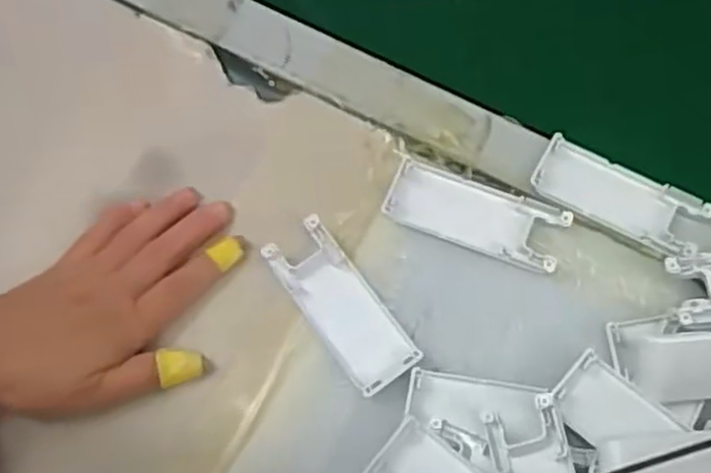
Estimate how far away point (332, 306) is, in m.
0.417
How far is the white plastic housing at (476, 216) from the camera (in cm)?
44.4
